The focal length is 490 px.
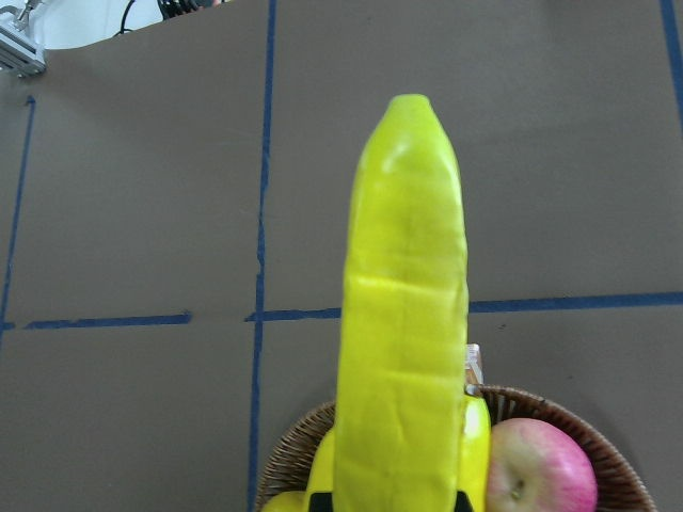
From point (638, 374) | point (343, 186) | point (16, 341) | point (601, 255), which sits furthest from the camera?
point (16, 341)

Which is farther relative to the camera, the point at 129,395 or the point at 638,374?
the point at 129,395

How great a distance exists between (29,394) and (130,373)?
16.2cm

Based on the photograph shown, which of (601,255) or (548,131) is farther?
(548,131)

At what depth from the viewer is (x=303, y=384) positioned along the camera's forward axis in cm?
48.3

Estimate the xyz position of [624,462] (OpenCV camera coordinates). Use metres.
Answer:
(0.194, 0.143, 0.339)

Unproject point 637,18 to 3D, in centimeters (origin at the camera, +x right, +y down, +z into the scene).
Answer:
(26.5, -21.2, 44.2)

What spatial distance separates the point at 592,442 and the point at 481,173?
24.3 cm

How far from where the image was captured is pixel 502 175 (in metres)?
0.46

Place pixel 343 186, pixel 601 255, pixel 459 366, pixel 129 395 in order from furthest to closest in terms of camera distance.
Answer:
pixel 129 395, pixel 343 186, pixel 601 255, pixel 459 366

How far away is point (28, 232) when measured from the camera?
0.68m

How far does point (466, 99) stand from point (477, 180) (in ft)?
0.28

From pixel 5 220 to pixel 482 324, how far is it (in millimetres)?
666

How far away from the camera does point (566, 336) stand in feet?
1.34

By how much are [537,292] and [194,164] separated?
40.9 cm

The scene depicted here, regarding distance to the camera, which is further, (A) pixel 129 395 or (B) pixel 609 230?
(A) pixel 129 395

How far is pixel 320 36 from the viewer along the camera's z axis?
56.5 centimetres

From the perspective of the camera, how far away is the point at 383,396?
0.327 feet

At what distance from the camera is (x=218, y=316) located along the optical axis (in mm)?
536

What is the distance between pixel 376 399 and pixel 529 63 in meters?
0.46

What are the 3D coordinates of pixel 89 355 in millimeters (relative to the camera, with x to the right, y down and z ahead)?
(-303, 121, 590)

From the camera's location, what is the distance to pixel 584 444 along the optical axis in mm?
355

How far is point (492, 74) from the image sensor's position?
481 mm
